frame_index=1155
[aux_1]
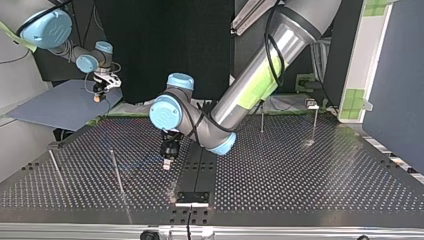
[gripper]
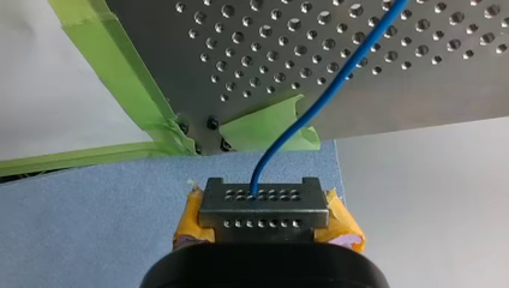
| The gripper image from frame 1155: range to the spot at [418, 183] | 23.6 inches |
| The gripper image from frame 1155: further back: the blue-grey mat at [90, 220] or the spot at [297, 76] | the blue-grey mat at [90, 220] |
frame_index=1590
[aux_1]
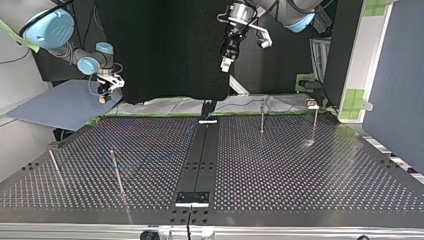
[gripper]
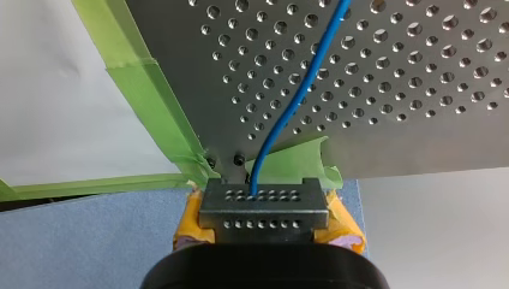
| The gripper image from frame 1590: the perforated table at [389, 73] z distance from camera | 9.9 inches |
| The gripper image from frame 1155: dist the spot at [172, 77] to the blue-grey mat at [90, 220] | 10.4 inches |
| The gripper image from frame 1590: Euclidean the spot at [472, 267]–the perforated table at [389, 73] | 22.1 inches |
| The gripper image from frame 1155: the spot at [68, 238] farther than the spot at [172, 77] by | 7.2 inches |
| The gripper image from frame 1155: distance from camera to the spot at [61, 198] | 17.3 inches |
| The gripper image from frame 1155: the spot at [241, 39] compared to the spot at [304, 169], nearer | the spot at [241, 39] |
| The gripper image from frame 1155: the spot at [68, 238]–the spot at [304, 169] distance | 12.6 inches |
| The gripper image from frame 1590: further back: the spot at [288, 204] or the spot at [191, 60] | the spot at [191, 60] |
